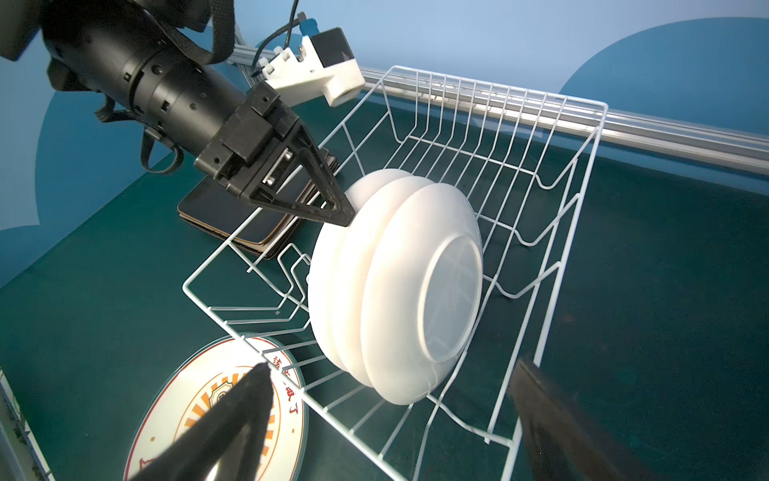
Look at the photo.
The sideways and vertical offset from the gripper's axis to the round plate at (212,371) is 8.6 inches to the left and 8.5 inches down.
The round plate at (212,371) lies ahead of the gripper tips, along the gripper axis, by 6.3 inches.
